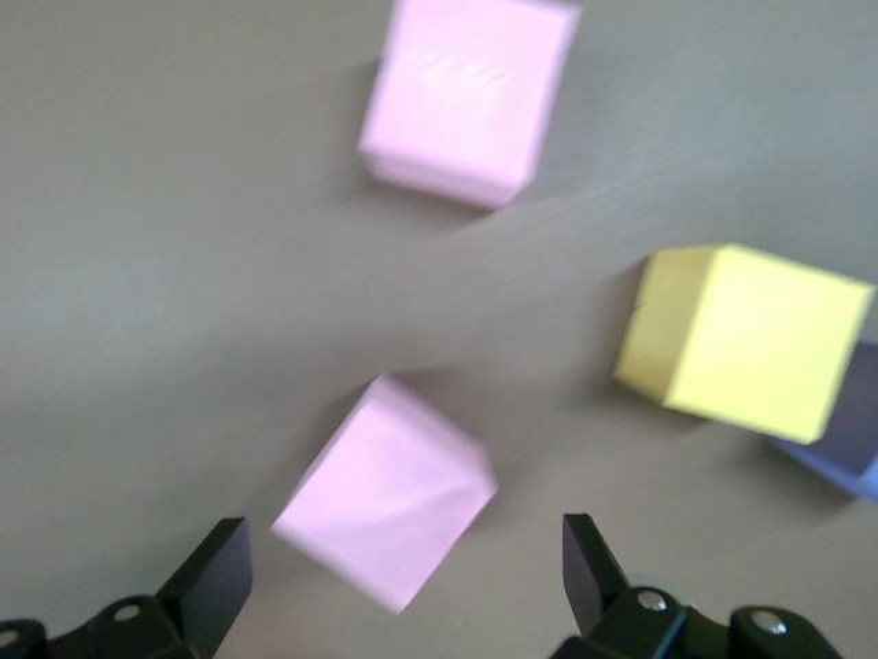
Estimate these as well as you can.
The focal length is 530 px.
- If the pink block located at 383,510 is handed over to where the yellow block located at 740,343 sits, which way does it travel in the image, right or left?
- Right
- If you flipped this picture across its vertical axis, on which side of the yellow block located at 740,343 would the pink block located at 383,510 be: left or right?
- Right
